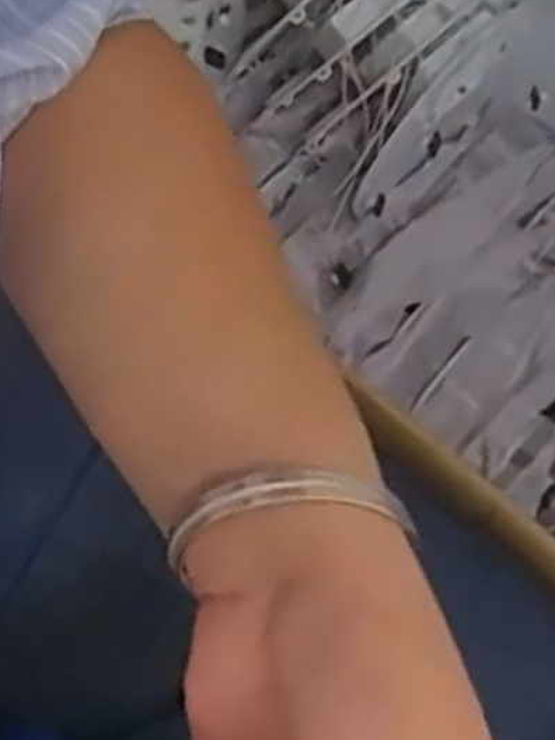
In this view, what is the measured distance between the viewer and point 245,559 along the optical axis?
0.254 m

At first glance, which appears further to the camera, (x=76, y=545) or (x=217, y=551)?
(x=76, y=545)

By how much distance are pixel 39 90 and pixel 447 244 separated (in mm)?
416

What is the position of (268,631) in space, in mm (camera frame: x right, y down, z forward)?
(-2, 56, 238)

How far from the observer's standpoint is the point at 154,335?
0.953ft

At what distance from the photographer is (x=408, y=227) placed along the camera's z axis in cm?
65.7

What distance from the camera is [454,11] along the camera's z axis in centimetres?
59.0

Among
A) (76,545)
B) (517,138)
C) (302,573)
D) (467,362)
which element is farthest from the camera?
(517,138)

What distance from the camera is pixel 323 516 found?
0.242 meters

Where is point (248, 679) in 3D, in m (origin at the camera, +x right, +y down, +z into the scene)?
(-0.007, 0.068, 0.246)

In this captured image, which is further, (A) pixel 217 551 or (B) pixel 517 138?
(B) pixel 517 138

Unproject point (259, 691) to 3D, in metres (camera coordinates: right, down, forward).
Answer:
(-0.004, 0.071, 0.245)

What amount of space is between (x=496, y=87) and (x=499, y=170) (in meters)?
0.072

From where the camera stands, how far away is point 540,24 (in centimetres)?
65.6

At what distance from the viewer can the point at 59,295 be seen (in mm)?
301

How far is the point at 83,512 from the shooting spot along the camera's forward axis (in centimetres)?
40.8

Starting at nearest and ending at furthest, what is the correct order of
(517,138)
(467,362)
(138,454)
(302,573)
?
1. (302,573)
2. (138,454)
3. (467,362)
4. (517,138)

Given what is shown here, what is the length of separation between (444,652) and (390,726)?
0.067 feet

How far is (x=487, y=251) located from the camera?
25.90 inches

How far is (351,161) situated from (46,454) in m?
0.317

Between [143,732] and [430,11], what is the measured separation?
39.8 centimetres

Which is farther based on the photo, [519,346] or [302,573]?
[519,346]

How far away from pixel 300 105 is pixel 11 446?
0.341 metres
